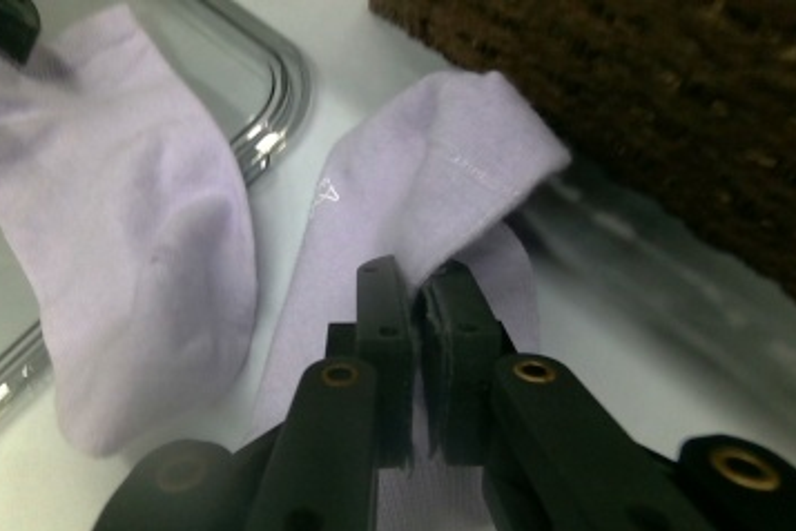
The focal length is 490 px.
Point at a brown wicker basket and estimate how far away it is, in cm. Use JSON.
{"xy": [685, 85], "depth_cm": 10.3}
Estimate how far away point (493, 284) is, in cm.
9.9
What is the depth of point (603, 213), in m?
0.137
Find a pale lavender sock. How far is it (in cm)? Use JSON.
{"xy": [81, 143], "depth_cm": 17.5}
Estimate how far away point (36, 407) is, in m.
0.144
